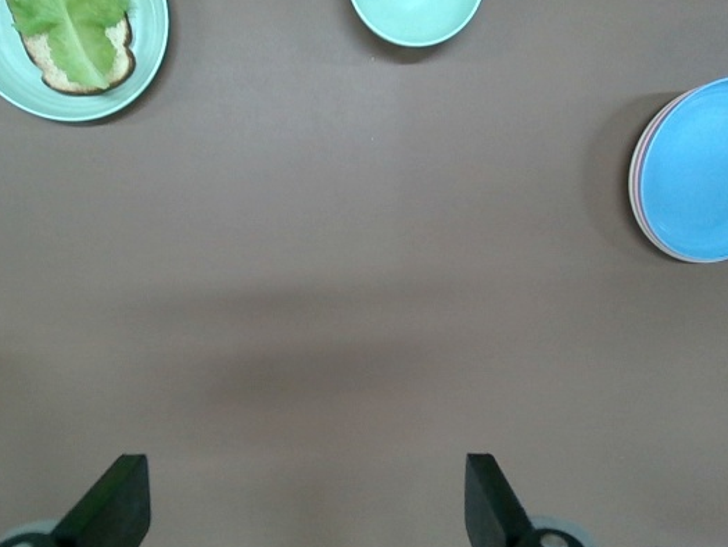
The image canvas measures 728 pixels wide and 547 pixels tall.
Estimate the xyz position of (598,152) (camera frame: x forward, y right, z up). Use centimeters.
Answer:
(60.7, 26.2, 13.6)

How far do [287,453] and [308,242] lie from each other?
253 millimetres

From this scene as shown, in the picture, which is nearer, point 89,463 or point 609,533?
point 89,463

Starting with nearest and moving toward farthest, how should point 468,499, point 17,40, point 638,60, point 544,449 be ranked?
1. point 468,499
2. point 17,40
3. point 638,60
4. point 544,449

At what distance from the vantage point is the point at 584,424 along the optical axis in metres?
0.672

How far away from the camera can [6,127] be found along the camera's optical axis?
533mm

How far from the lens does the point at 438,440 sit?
654 millimetres

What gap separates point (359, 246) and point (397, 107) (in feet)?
0.507

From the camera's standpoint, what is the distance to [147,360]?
59.6 centimetres

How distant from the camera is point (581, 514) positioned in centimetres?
69.7

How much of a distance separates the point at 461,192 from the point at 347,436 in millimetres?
313

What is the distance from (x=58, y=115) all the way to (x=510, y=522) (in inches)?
22.27

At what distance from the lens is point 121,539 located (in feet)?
0.429

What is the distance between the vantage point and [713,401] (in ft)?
2.248

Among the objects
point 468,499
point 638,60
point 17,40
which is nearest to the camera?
point 468,499

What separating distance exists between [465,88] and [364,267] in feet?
0.729

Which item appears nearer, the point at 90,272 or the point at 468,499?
the point at 468,499

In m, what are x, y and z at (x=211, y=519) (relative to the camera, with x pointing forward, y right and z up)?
(0.643, -0.184, -0.297)

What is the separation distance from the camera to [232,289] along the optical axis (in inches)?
23.25

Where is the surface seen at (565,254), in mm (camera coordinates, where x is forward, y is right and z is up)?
(626, 231, 22)

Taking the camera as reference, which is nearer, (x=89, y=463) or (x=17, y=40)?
(x=17, y=40)

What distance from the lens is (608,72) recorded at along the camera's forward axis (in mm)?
591

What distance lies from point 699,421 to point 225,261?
2.017 ft
